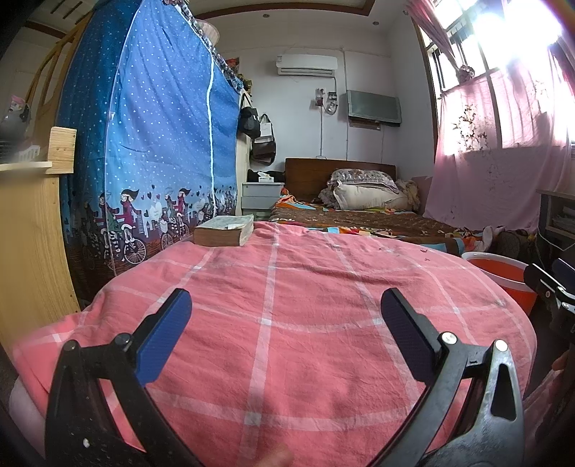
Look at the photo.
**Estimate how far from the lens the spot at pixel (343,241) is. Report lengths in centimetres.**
41.3 centimetres

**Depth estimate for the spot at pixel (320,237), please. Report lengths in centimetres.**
43.5 centimetres

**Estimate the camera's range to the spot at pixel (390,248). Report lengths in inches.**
15.2 inches

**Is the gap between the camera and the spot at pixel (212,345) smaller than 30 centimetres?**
yep

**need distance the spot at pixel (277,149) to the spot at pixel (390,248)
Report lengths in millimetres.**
2500 millimetres

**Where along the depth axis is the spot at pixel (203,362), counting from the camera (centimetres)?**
13.0 centimetres

